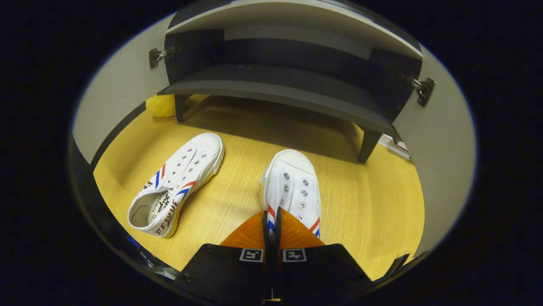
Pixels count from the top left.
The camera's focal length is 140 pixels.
the point at 256,254 range from camera (centimeters):
6.1
measured depth of the point at 183,244 (centimeters):
11.6
the tabletop at 369,199 depth (from camera) (centimeters):
19.3
the point at 283,138 depth (centimeters):
26.6
distance between the tabletop at 369,199 and the point at 242,187 (centimeters):
23.1
distance to the point at 203,154 minus distance to the point at 170,203 (centimeters):
6.6
spatial distance the point at 203,154 to the point at 256,254 (centimeters):
17.0
